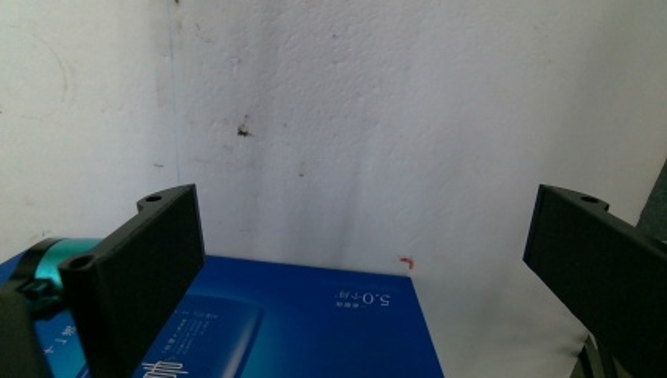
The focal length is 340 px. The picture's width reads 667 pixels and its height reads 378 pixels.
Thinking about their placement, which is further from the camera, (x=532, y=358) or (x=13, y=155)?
(x=532, y=358)

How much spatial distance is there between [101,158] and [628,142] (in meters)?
0.32

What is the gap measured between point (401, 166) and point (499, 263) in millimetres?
99

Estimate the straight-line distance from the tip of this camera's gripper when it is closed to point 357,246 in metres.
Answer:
0.12

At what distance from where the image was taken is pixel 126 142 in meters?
0.20

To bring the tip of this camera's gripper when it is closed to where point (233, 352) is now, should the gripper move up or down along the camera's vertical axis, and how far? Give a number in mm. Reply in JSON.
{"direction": "down", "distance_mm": 67}

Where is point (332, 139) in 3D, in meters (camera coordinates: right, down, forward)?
(-0.001, -0.029, 0.203)

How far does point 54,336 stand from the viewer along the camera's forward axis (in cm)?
15.1

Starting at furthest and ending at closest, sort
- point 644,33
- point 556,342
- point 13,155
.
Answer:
point 556,342 > point 13,155 > point 644,33

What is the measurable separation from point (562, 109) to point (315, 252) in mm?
173

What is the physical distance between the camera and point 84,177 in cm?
21.1

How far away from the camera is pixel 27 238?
8.84 inches

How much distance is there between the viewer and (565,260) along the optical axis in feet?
0.28

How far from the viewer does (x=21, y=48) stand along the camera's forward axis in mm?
187

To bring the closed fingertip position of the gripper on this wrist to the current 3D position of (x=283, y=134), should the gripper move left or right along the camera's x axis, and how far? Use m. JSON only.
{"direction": "left", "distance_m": 0.039}

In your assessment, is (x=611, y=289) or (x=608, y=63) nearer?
(x=611, y=289)

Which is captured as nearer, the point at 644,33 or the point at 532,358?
the point at 644,33

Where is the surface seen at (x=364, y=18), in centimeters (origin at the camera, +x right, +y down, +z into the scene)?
(1.6, -9.1, 18.2)

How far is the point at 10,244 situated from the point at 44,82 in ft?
0.38

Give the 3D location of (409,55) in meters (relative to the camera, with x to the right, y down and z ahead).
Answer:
(0.042, -0.073, 0.188)

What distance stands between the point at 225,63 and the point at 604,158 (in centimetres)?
23.3

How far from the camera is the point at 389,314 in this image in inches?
7.66

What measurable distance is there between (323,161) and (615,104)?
0.17m

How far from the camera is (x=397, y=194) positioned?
21.5cm

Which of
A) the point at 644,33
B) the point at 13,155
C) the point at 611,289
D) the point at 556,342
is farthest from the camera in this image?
the point at 556,342

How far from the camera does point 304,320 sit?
18.1 cm

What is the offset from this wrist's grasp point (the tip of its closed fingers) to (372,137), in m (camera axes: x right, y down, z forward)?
(0.013, -0.038, 0.089)
